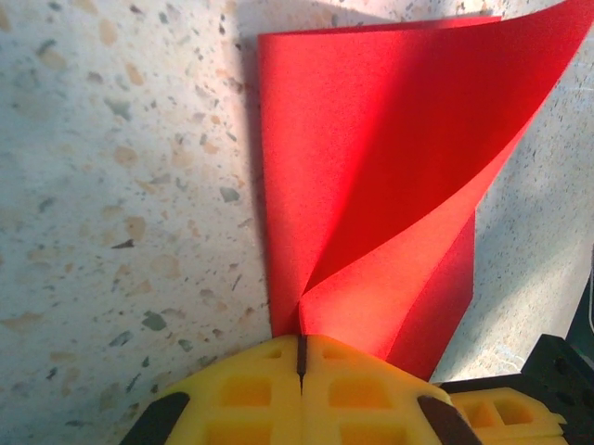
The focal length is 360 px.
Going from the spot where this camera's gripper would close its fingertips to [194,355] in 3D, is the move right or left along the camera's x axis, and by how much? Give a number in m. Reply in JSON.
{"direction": "left", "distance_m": 0.022}

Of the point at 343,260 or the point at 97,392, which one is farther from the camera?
the point at 343,260

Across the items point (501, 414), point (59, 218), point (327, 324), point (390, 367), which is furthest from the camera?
point (501, 414)

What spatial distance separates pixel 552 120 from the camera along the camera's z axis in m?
0.183

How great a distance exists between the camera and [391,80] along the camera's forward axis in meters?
0.080

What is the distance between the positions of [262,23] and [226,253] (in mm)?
42

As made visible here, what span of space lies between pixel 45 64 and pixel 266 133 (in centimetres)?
3.5

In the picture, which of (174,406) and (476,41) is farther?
(476,41)

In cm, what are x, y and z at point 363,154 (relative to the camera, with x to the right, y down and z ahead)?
(1.5, -1.6, 8.4)

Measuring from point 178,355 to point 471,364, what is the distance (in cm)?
20.1

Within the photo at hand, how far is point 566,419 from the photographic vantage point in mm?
120

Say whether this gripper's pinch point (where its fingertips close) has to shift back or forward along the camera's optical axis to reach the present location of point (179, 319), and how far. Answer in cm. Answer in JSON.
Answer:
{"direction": "back", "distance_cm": 2.5}

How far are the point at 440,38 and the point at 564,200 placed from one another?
231 mm

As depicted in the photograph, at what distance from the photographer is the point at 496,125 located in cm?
9.3

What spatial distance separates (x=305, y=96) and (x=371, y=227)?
0.127ft

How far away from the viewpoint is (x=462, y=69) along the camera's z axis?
0.088 metres

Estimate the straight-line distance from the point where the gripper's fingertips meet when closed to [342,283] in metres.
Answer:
0.021

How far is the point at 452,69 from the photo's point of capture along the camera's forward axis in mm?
87

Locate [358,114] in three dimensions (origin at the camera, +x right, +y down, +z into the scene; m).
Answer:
(0.013, -0.023, 0.078)

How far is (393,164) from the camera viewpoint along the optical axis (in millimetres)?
89

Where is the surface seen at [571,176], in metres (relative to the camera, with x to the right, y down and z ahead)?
(0.188, -0.031, 0.244)

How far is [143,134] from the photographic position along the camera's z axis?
5.4 centimetres

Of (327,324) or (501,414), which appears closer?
(327,324)

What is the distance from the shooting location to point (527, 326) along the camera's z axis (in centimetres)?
29.4

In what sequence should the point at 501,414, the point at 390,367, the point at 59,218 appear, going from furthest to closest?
1. the point at 501,414
2. the point at 390,367
3. the point at 59,218

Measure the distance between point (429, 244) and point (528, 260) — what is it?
0.162 metres

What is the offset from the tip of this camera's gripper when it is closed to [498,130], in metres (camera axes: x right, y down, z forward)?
(0.051, -0.058, 0.000)
